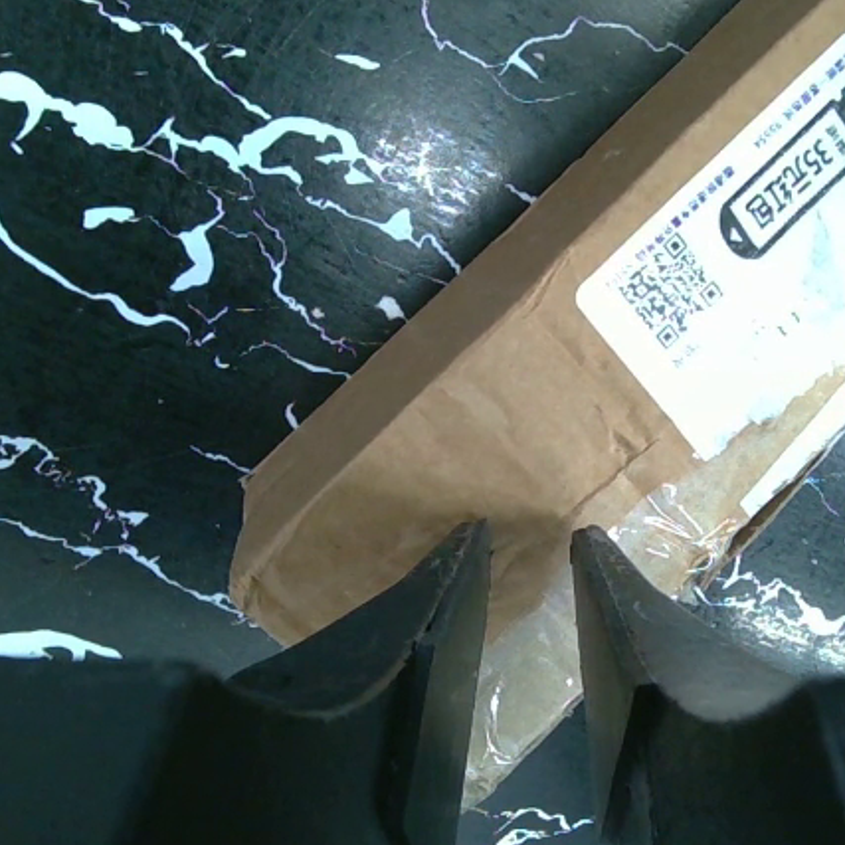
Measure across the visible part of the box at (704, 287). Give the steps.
Physical span ≈ 7.9 cm
Opposite edges: (580, 161), (841, 426)
Span in the image = √((841 − 580)² + (426 − 161)²) = 372 px
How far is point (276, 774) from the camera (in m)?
0.047
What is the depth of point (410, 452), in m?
0.140
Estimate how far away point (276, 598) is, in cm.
14.1
